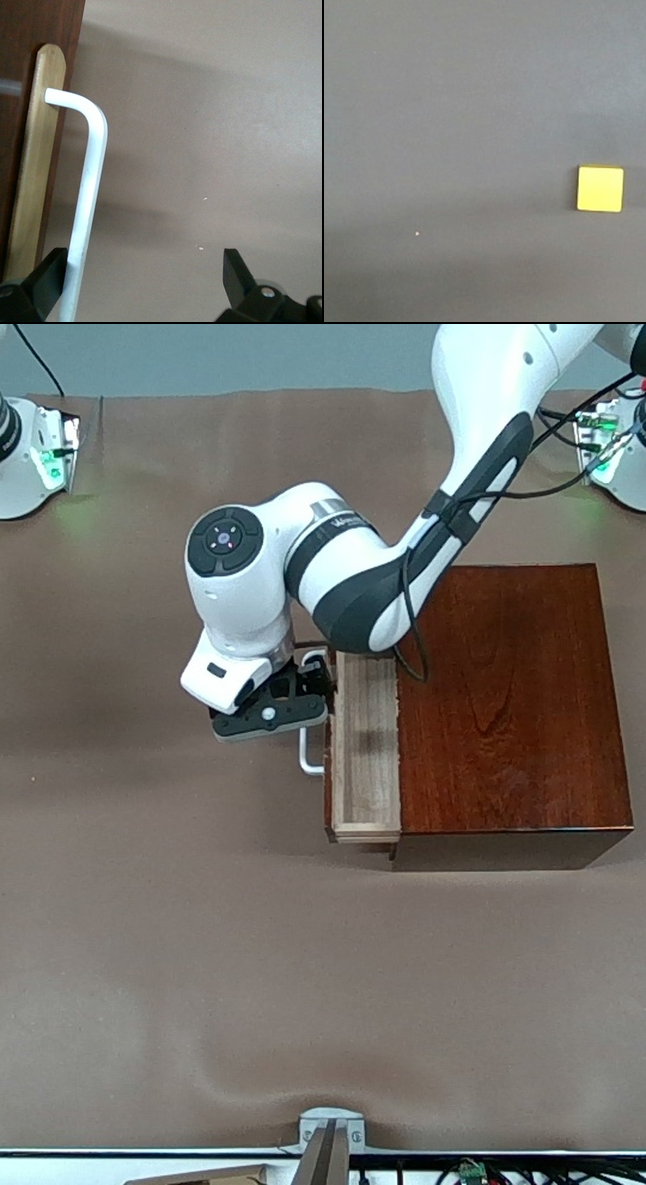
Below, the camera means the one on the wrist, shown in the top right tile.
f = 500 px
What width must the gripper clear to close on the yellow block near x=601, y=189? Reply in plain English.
Best guess: 5.4 cm.
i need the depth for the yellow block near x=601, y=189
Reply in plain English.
56.3 cm or so.
